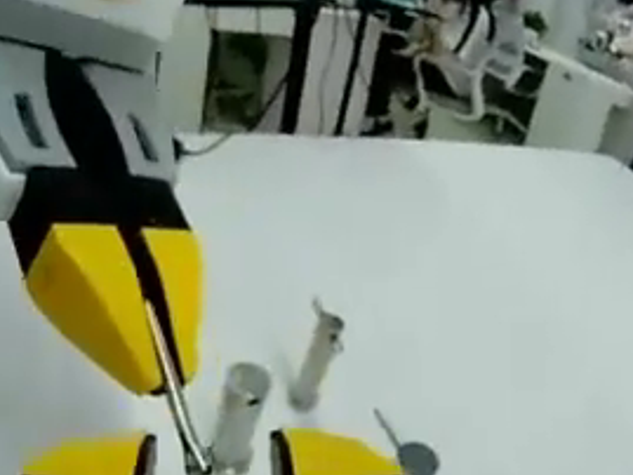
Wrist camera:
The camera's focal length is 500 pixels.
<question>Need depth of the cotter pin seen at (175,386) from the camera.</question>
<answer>11.7 cm</answer>
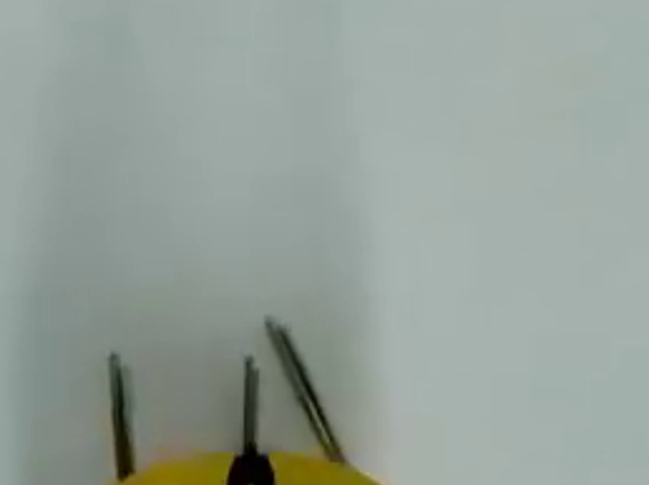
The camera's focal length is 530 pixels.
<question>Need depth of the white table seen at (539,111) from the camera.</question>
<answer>16.3 cm</answer>
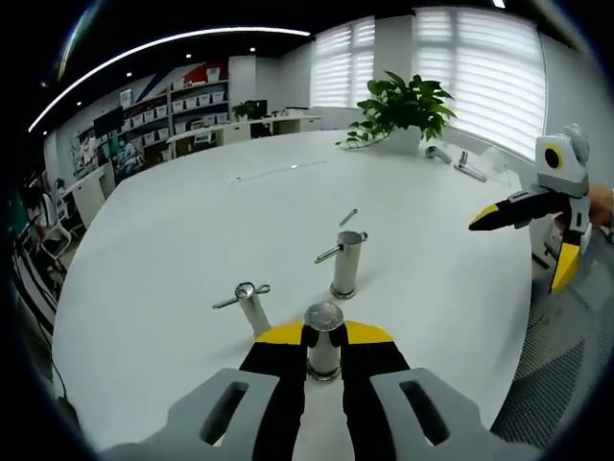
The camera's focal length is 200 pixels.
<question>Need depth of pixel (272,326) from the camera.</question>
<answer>16.0 cm</answer>
